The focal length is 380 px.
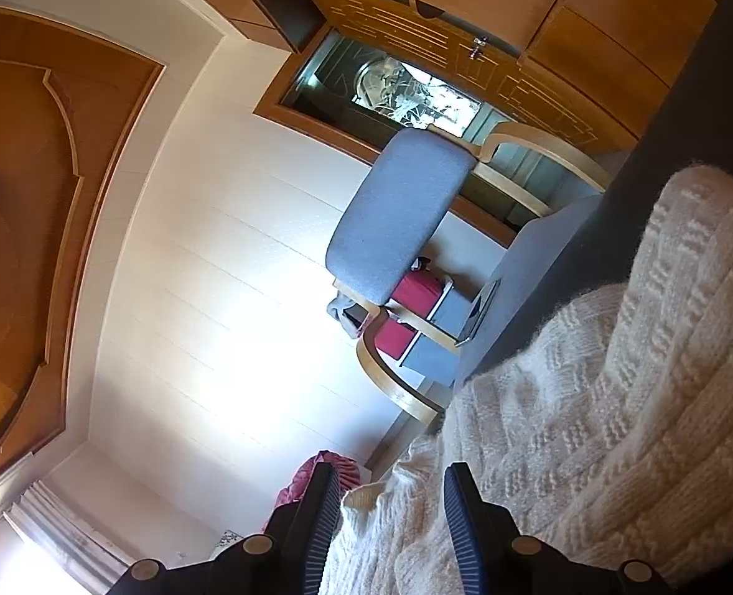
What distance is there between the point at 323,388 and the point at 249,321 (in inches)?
28.87

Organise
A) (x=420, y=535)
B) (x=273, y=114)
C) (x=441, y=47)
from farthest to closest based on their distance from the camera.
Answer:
(x=273, y=114) → (x=441, y=47) → (x=420, y=535)

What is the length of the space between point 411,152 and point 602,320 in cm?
83.3

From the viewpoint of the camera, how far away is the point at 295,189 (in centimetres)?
252.7

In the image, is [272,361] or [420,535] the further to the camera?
[272,361]

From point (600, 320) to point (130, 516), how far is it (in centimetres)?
409.5

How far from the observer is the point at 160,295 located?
9.213 ft

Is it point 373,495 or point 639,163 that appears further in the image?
point 373,495

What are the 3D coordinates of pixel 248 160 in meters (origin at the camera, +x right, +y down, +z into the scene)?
(-0.831, -1.001, 2.533)

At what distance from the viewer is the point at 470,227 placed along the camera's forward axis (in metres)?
2.385

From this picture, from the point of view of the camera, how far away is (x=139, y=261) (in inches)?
110.07

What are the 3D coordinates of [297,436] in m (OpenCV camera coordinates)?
(-0.551, 1.068, 2.839)

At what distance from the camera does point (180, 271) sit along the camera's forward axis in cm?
274.9

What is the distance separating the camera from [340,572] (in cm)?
29.6

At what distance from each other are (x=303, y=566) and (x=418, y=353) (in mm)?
2128

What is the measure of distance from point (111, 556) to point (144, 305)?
7.272ft

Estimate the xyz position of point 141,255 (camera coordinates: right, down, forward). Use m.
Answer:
(-1.841, -0.427, 2.781)

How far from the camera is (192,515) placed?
3183 mm

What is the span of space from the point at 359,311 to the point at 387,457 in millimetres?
1090

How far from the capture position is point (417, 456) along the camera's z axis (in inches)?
12.04

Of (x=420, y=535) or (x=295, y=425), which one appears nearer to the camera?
(x=420, y=535)

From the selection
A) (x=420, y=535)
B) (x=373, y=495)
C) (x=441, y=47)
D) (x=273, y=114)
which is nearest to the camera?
(x=420, y=535)

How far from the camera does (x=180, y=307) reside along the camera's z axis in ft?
9.182
